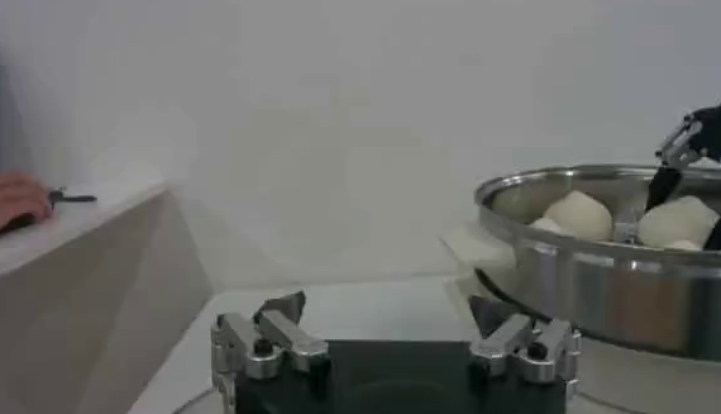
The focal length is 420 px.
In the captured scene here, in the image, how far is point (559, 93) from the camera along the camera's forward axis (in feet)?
2.15

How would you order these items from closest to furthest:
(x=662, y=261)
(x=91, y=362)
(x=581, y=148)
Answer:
(x=662, y=261), (x=581, y=148), (x=91, y=362)

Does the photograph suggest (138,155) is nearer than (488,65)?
No

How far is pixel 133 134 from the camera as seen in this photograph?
696 millimetres

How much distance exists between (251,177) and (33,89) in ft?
1.23

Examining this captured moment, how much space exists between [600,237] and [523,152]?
0.27m

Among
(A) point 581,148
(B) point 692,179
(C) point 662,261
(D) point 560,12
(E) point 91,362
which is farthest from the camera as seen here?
(E) point 91,362

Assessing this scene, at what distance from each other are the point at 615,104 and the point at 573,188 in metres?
0.27

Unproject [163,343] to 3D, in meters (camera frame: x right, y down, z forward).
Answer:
(-0.378, 0.262, 0.812)

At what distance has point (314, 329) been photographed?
61.5 centimetres

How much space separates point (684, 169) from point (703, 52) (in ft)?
1.21

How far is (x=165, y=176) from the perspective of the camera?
716 millimetres

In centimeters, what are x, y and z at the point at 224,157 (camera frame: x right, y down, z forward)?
(-22.8, -8.3, 70.4)

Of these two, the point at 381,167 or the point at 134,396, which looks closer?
the point at 381,167

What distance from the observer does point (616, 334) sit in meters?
0.27

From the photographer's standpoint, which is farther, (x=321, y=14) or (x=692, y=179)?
(x=321, y=14)

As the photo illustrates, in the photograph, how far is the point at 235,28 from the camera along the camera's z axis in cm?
64.4

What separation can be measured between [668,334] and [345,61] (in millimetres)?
547

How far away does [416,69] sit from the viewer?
0.65 meters

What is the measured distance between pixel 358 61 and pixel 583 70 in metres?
0.35

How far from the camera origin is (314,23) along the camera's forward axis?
2.097 ft

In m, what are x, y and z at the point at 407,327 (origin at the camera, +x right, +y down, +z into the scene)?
(0.068, 0.171, 0.597)

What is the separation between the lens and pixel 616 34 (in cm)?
62.6
